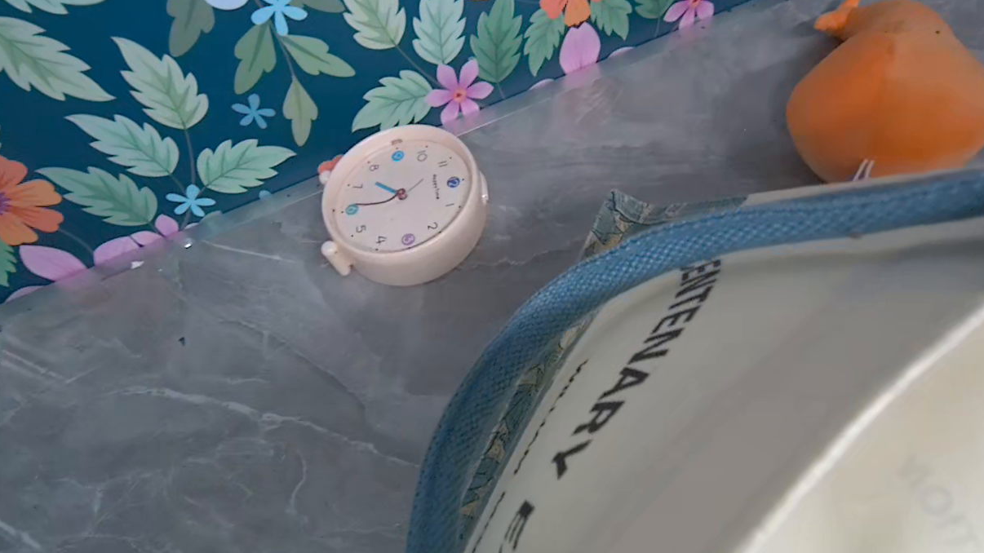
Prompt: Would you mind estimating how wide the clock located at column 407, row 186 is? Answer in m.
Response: about 0.130 m

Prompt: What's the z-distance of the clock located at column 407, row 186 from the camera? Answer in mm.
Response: about 435 mm

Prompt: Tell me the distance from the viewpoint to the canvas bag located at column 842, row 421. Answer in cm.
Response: about 7.0 cm

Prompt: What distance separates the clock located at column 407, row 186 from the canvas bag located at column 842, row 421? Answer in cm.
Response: about 41.4 cm

